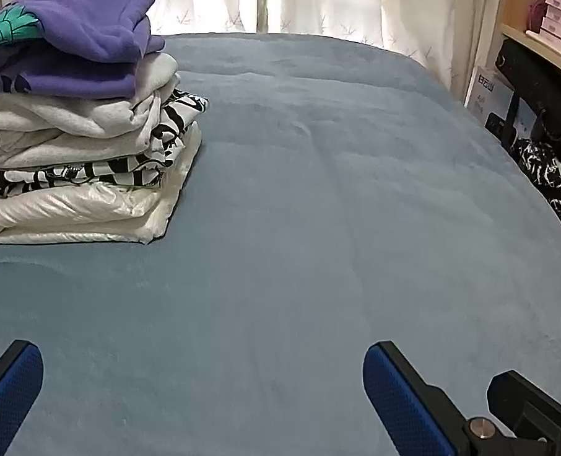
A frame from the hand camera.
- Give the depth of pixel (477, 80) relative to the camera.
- 132.4 centimetres
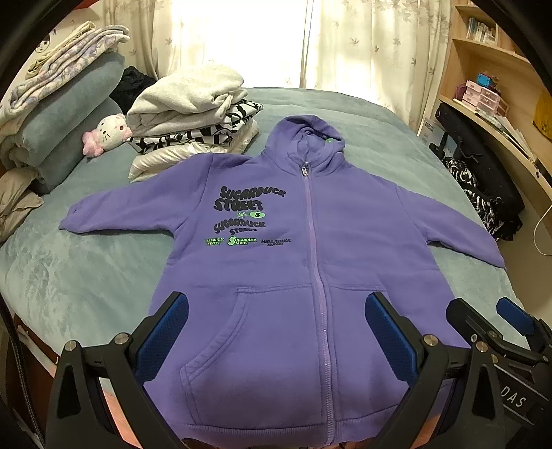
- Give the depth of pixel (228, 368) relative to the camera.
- 20.4 centimetres
